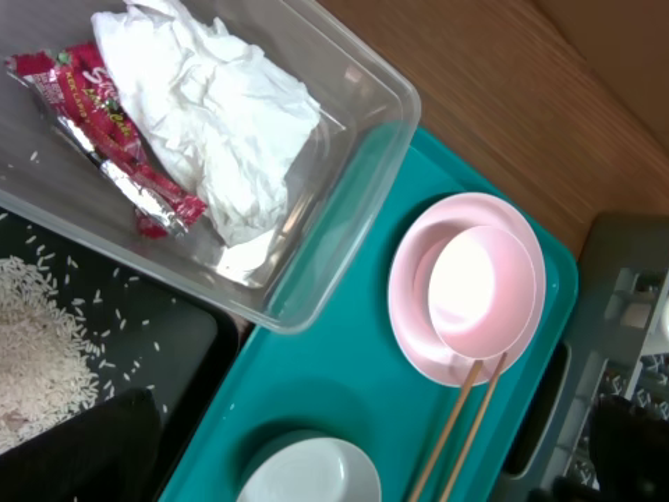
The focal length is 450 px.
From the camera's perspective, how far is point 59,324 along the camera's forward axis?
1.073 ft

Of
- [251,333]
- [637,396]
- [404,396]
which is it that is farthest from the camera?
[637,396]

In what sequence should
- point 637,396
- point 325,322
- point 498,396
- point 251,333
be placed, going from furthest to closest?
point 637,396 → point 498,396 → point 325,322 → point 251,333

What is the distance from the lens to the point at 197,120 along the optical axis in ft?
1.029

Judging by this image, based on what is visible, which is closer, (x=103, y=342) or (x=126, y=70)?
(x=126, y=70)

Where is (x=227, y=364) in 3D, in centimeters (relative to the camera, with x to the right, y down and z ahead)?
(-8.3, 9.0, 36.7)

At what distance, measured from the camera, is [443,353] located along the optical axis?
0.434 metres

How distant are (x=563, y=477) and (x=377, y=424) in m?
0.192

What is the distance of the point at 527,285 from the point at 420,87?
0.221 metres

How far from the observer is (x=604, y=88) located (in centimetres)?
50.2

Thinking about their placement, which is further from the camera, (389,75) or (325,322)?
(325,322)

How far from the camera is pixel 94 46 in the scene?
30.1 cm

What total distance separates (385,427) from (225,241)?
0.227 metres

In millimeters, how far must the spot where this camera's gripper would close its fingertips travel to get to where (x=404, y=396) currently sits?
355

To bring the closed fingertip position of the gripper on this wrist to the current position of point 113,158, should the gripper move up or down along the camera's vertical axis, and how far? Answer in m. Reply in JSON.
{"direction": "up", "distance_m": 0.092}

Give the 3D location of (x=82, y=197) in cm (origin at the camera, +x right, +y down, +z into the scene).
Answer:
(-17.2, -3.7, 32.7)

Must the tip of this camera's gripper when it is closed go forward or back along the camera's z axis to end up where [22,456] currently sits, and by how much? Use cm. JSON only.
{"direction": "back", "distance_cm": 2.7}

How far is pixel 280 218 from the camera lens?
0.367 meters

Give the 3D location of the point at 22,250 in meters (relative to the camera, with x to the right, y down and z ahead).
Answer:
(-0.205, 0.000, 0.318)

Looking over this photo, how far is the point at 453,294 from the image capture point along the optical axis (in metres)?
0.437

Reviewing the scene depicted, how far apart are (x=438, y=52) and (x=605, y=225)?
0.908 feet

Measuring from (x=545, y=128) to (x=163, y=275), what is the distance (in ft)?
1.358

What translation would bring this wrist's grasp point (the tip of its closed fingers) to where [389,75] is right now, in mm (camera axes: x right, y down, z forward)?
(28, -148, 197)

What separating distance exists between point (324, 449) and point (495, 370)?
7.44 inches

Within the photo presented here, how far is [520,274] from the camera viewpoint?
0.442 metres

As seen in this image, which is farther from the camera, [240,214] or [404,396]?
[404,396]

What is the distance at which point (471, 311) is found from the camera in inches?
17.51
